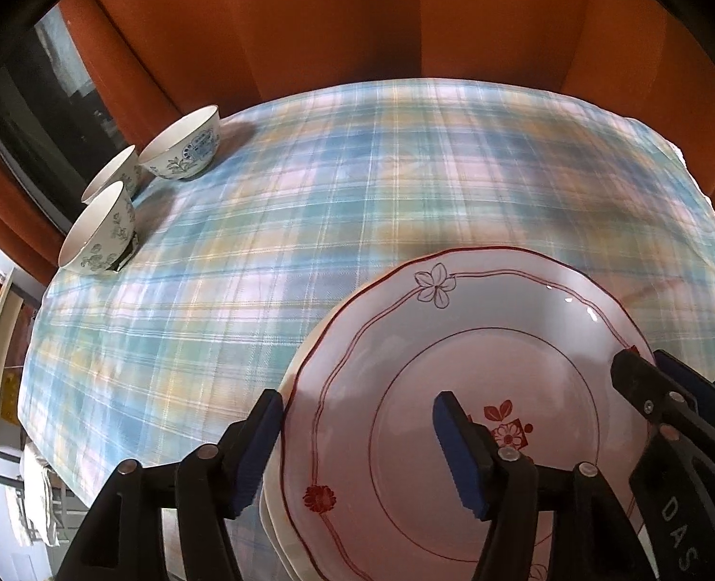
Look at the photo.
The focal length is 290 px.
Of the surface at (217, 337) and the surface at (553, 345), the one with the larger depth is the surface at (217, 337).
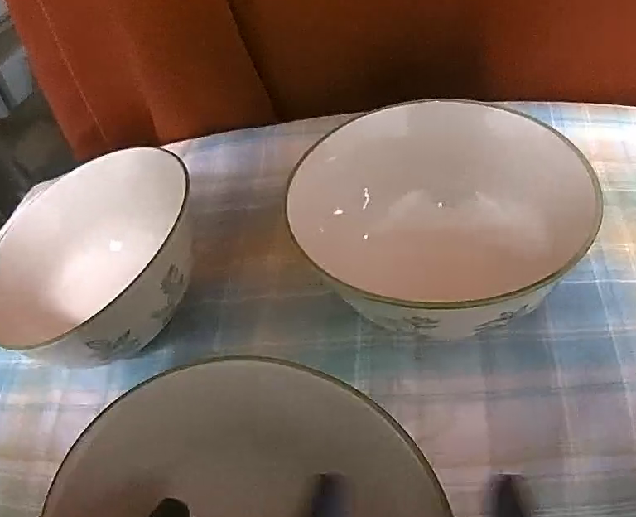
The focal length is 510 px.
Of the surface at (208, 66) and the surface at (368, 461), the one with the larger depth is the surface at (208, 66).
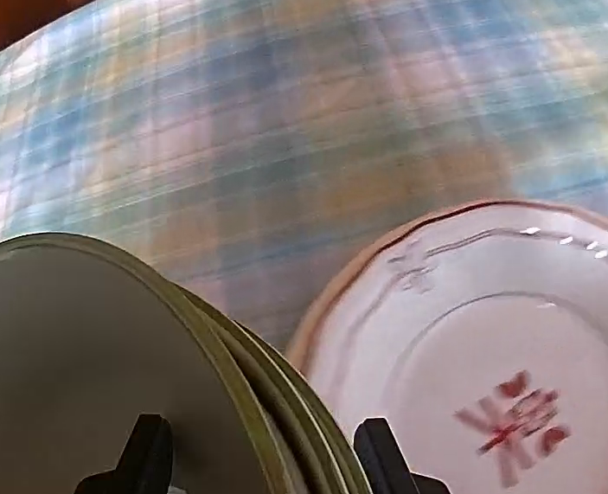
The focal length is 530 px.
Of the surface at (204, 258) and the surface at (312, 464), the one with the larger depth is the surface at (204, 258).
